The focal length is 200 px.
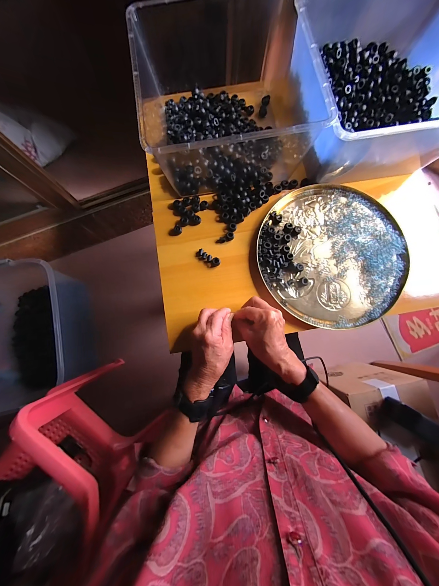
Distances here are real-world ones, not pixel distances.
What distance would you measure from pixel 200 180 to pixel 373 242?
0.372 metres

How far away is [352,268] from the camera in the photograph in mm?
409

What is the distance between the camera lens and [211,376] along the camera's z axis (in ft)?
1.050

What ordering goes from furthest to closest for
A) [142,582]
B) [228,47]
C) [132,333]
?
[132,333] → [228,47] → [142,582]

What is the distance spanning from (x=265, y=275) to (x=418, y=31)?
598mm

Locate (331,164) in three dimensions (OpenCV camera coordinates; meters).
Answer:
(0.204, -0.235, 0.371)

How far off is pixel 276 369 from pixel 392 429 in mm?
513

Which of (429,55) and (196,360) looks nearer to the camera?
(196,360)

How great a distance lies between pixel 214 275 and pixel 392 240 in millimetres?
364

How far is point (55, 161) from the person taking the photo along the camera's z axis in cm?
100.3

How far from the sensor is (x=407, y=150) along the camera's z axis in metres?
0.379

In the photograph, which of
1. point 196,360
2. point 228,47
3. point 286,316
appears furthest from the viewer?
point 228,47

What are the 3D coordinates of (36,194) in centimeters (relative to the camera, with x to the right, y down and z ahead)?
(-71.4, -38.6, 79.3)

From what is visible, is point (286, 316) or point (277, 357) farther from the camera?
point (286, 316)

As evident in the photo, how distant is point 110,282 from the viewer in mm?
1059

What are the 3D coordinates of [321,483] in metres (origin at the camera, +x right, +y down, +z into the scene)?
(0.122, 0.228, 0.243)

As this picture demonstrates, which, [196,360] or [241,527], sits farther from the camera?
[196,360]

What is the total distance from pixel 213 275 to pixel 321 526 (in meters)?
0.359

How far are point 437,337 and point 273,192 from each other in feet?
3.379

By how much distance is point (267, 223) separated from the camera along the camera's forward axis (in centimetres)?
42.0

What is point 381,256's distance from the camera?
0.401 m

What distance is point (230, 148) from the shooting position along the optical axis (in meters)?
0.409

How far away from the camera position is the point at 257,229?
419 mm
